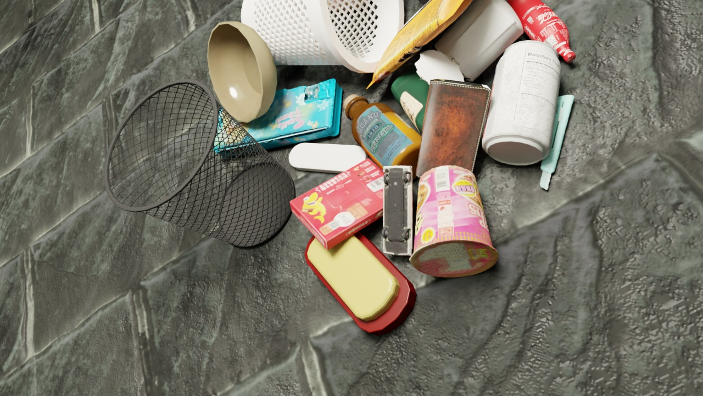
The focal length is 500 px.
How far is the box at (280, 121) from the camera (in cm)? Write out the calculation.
Edges: (217, 130), (341, 106)
Physical size across the view ≈ 20.5 cm
Size in the image = √((341 - 217)² + (130 - 106)²) = 126 px
Depth = focal length · physical size / size in the image = 500 · 20.5 / 126 = 81.3 cm
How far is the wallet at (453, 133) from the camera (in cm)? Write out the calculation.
Edges: (434, 79), (420, 176)
Physical size across the view ≈ 11.9 cm
Size in the image = √((434 - 420)² + (176 - 79)²) = 98 px
Depth = focal length · physical size / size in the image = 500 · 11.9 / 98 = 60.7 cm
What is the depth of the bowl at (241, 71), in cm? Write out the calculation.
Edges: (227, 21), (257, 118)
Physical size across the view ≈ 15.9 cm
Size in the image = √((257 - 227)² + (118 - 21)²) = 102 px
Depth = focal length · physical size / size in the image = 500 · 15.9 / 102 = 77.9 cm
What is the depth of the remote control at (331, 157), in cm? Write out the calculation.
Edges: (288, 154), (365, 158)
Physical size across the view ≈ 11.7 cm
Size in the image = √((365 - 288)² + (158 - 154)²) = 77 px
Depth = focal length · physical size / size in the image = 500 · 11.7 / 77 = 76.0 cm
